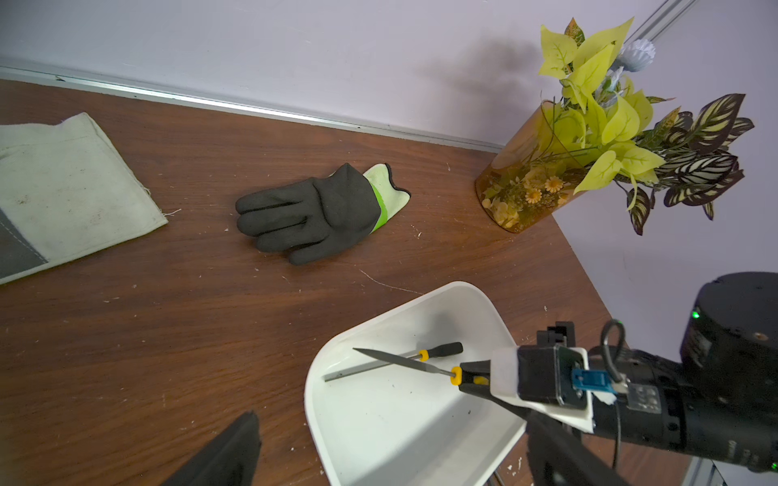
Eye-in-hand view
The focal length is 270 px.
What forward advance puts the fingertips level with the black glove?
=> Around 25.7 cm to go.
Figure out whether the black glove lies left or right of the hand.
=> Confirmed: left.
